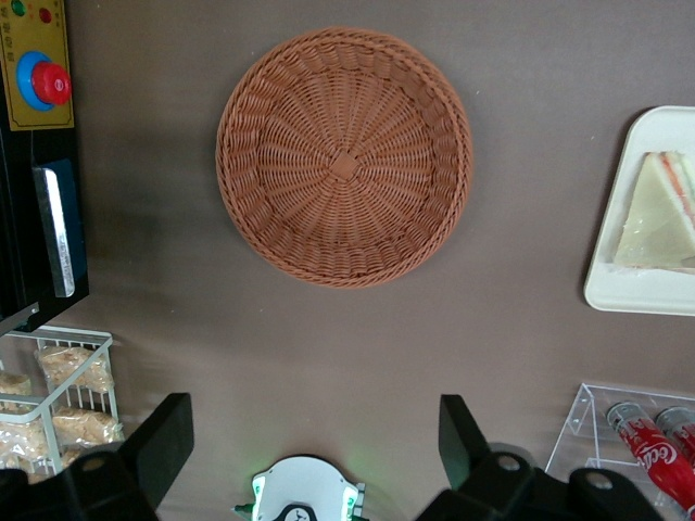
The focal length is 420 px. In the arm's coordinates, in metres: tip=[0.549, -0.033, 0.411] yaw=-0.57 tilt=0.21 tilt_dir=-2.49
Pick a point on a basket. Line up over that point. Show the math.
Basket: at (344, 155)
Spot straight below the gripper: (361, 195)
Offset right in the image ≈ -0.020 m
Offset up in the image ≈ 0.050 m
Image right, in the arm's axes = (cos(yaw), sin(yaw)) = (cos(-0.57), sin(-0.57)) = (0.842, -0.540)
Image up, in the arm's axes = (-sin(yaw), cos(yaw)) = (0.540, 0.842)
Move = offset right * image right + offset up * image up = -0.020 * (0.842, -0.540) + 0.050 * (0.540, 0.842) = (0.010, 0.053) m
Goal = tip + move = (0.549, -0.033) + (0.010, 0.053) = (0.559, 0.020) m
Distance to move = sqrt(0.010^2 + 0.053^2) = 0.054 m
Lined up to begin with (within 0.02 m)? 0.054 >= 0.02, so no
